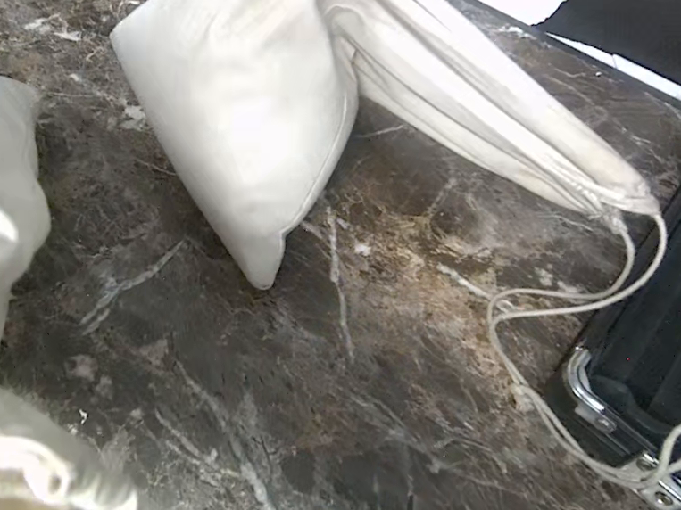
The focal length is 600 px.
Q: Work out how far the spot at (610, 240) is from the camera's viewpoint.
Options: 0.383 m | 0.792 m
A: 0.383 m
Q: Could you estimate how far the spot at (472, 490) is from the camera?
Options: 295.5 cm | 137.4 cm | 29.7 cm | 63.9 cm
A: 29.7 cm
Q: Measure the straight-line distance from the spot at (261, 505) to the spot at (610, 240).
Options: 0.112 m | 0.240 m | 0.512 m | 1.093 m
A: 0.240 m
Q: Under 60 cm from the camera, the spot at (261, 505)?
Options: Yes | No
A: Yes
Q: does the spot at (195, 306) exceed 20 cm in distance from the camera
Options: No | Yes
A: Yes
